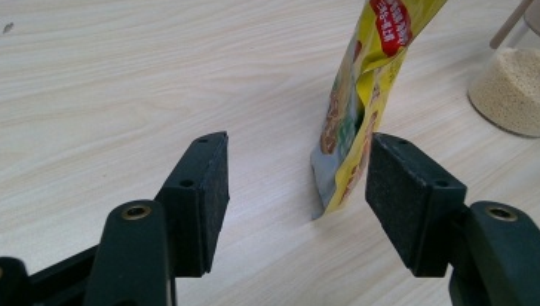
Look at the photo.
the spot at pixel column 316, row 300-the spot at pixel column 129, row 229 closer to camera: The spot at pixel column 129, row 229.
range the spot at pixel column 414, row 260 to the spot at pixel column 333, row 275: 10 centimetres.
front-most of the spot at pixel column 198, row 2, the spot at pixel column 414, row 260: The spot at pixel column 414, row 260.
lens-to-spot at pixel column 209, row 259 distance: 8 centimetres.
Distance (the spot at pixel column 316, row 300, the spot at pixel column 235, row 242): 5 centimetres.
estimated depth of the spot at pixel column 333, row 275: 17 centimetres.
Distance (the spot at pixel column 129, row 229, the spot at pixel column 198, row 2): 32 centimetres.
the spot at pixel column 235, row 242 z-depth: 18 centimetres.
